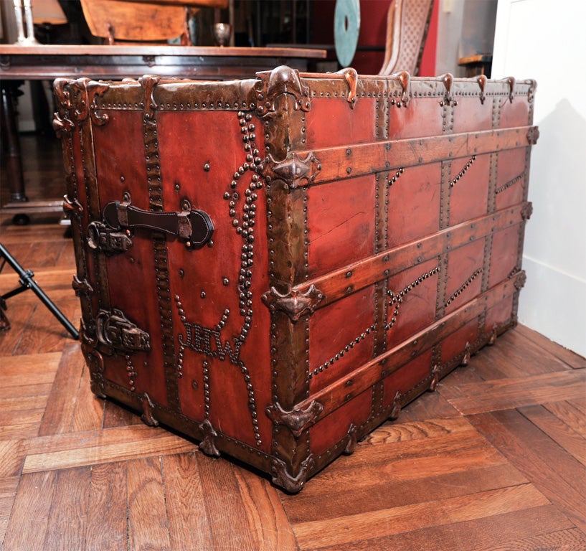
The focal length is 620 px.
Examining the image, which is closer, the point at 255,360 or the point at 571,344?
the point at 255,360

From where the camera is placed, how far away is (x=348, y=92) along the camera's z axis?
133 centimetres

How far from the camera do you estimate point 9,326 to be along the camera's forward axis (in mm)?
2471

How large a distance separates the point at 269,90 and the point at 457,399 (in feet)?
3.78

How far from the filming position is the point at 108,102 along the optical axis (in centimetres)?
149

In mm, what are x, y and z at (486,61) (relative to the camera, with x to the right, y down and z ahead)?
(872, -964, 2797)

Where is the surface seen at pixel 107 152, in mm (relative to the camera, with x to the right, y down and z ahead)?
(-457, -304, 1534)

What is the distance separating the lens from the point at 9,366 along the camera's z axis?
2131 millimetres

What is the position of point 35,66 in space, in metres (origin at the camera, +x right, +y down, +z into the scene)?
(-1.36, -1.11, 3.29)

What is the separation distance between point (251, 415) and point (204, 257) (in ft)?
1.26

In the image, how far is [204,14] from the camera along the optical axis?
344 inches

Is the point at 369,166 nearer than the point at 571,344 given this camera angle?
Yes

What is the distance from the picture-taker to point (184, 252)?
145cm

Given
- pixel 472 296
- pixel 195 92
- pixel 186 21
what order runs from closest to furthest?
pixel 195 92, pixel 472 296, pixel 186 21

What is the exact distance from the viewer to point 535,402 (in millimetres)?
1868

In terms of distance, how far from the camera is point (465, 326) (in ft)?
6.73

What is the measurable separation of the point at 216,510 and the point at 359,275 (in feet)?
2.04

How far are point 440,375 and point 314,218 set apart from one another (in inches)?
35.4

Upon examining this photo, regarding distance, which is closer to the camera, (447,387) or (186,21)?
(447,387)

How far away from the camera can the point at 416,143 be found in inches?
62.3

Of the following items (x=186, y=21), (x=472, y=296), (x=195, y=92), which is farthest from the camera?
(x=186, y=21)

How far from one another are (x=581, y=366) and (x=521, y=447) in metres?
0.62

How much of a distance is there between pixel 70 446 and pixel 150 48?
7.55 ft
